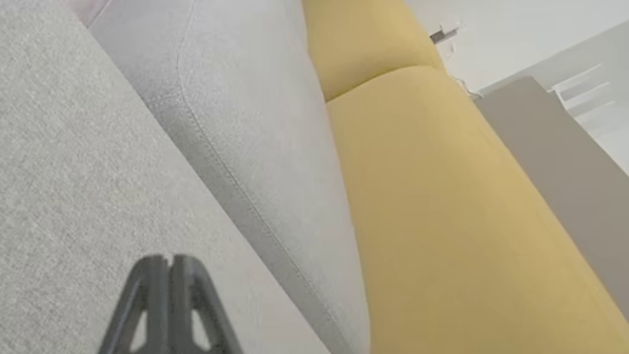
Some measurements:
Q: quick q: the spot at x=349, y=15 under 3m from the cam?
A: Yes
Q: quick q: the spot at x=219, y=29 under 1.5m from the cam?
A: Yes
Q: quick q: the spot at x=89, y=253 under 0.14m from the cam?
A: No
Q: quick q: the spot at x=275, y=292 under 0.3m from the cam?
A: No
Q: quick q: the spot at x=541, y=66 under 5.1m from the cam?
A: Yes
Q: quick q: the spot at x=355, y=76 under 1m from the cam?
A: No
